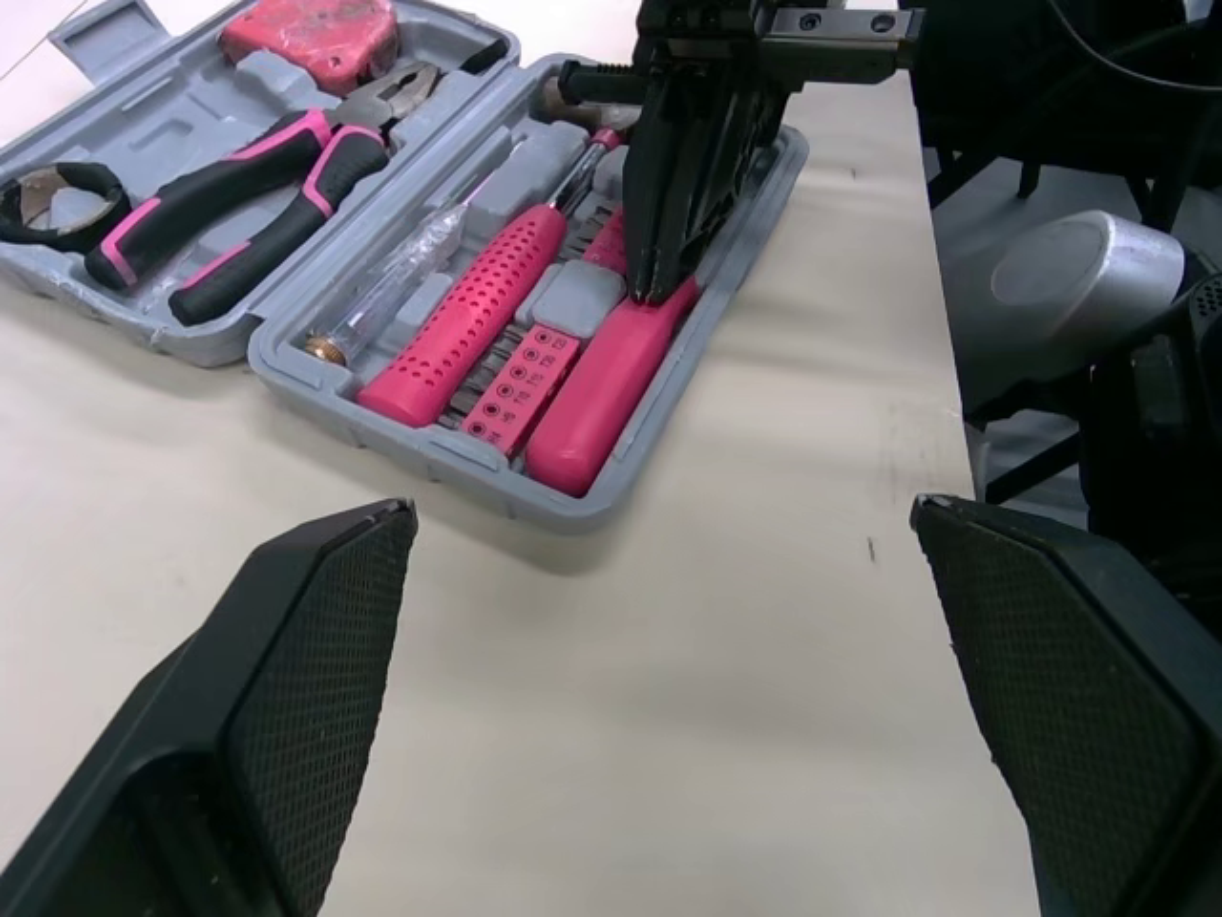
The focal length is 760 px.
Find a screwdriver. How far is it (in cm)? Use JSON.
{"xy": [409, 392], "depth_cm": 21.2}
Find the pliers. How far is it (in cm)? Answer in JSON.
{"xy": [333, 148], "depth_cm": 26.5}
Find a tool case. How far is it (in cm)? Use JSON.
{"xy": [172, 106], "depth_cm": 28.4}
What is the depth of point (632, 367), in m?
0.220
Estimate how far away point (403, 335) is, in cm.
23.2
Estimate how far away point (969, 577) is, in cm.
8.9
